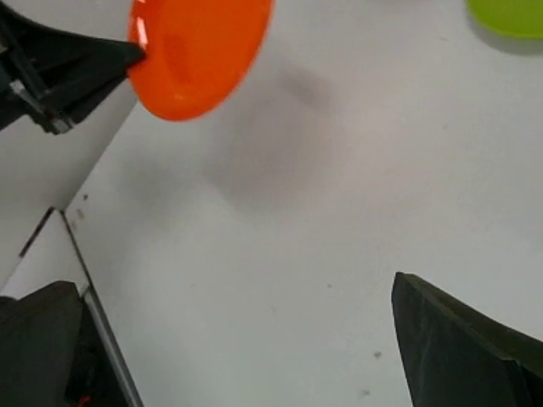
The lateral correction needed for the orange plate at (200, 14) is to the left.
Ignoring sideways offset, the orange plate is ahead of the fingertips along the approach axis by 276 millimeters.
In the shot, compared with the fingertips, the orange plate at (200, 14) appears higher.
